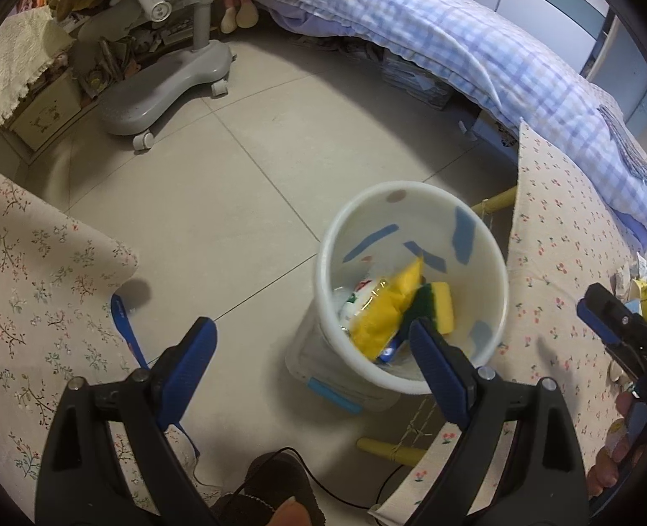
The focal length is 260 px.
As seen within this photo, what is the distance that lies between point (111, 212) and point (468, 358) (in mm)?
807

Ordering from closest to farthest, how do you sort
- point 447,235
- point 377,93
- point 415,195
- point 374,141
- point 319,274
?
point 319,274 < point 415,195 < point 447,235 < point 374,141 < point 377,93

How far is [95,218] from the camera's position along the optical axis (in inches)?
19.94

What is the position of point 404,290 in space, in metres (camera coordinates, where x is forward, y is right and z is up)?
(0.266, 0.087, -0.030)

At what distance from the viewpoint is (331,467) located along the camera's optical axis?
0.382m

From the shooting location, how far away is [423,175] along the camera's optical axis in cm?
62.7

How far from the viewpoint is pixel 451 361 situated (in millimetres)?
80

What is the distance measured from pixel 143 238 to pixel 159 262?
0.088 meters

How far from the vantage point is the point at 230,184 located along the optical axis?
568mm

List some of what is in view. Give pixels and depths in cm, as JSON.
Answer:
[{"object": "yellow wrapper", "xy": [385, 315], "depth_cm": 26.6}, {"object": "tiled floor", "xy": [222, 189], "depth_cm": 56.2}]

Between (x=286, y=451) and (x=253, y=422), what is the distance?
0.277ft

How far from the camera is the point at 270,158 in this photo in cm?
60.3

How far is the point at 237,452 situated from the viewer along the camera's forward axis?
14.79 inches

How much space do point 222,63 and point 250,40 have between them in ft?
1.525

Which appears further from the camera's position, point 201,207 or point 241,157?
point 241,157

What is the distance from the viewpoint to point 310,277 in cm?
50.8

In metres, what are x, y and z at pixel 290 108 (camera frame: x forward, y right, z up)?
(0.682, -0.098, 0.470)

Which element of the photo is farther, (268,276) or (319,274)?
(268,276)
